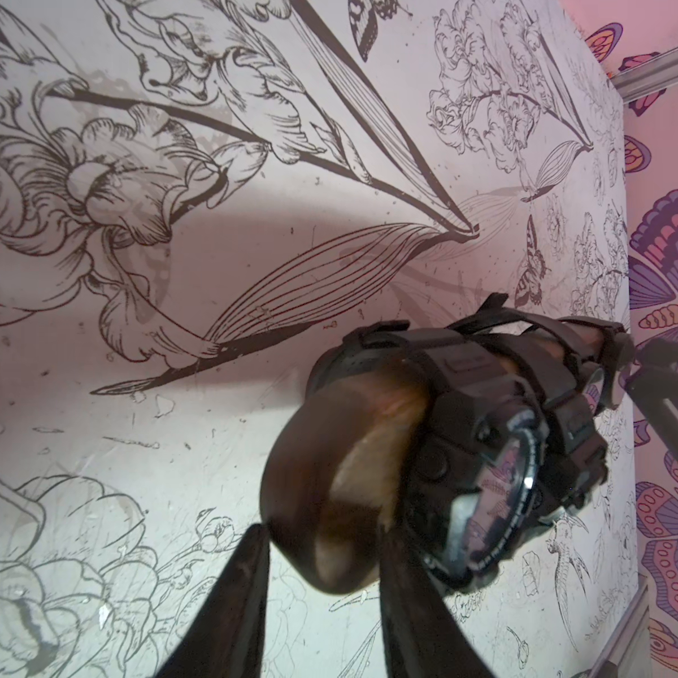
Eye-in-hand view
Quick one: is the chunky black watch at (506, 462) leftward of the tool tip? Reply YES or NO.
NO.
